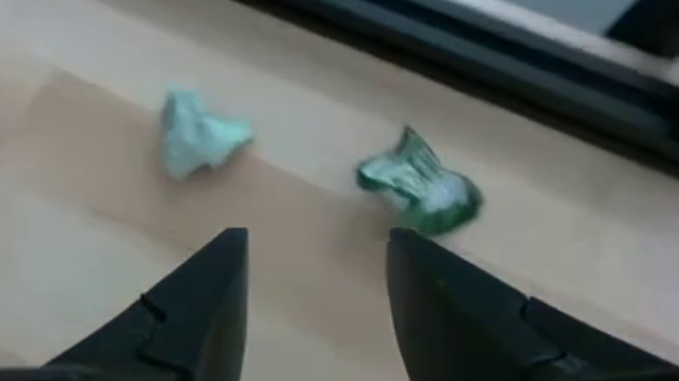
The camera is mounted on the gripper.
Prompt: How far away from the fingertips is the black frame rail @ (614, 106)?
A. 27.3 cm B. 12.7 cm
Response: B

